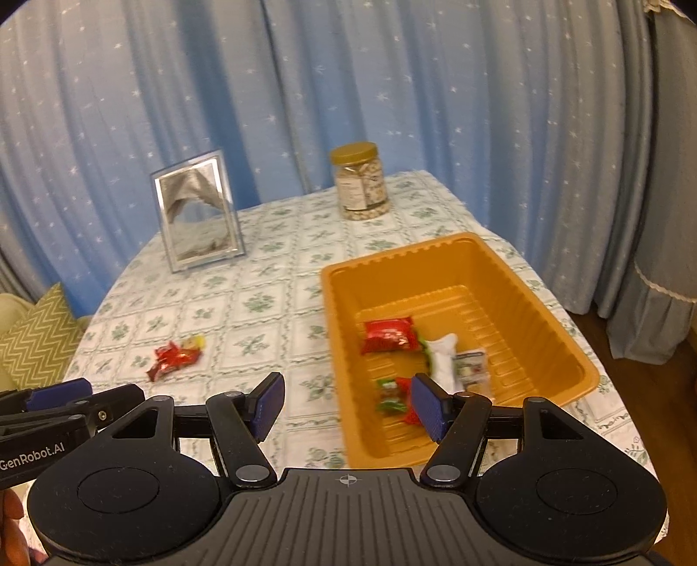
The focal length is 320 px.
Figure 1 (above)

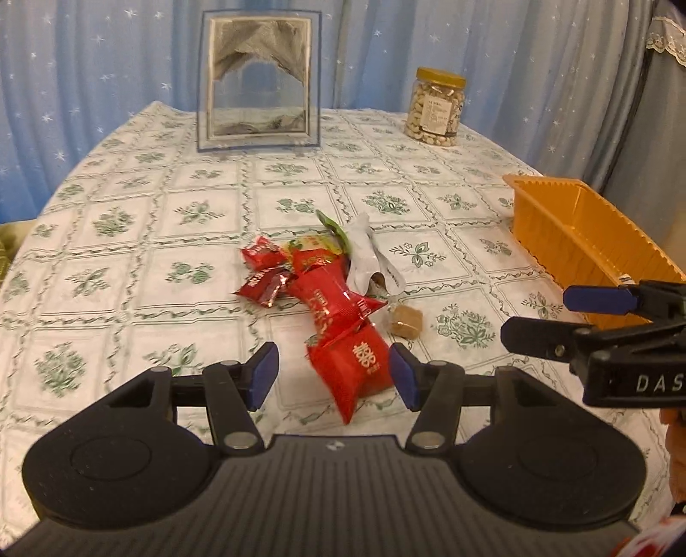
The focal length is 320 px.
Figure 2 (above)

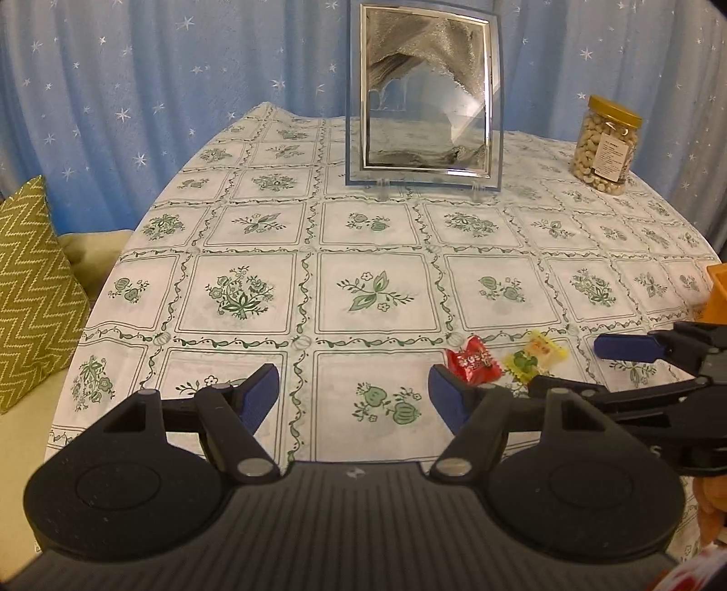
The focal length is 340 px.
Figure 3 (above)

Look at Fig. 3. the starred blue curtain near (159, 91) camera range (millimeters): 518
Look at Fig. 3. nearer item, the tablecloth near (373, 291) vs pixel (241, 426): pixel (241, 426)
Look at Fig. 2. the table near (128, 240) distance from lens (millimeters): 260
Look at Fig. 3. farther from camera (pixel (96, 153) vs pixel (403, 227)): pixel (96, 153)
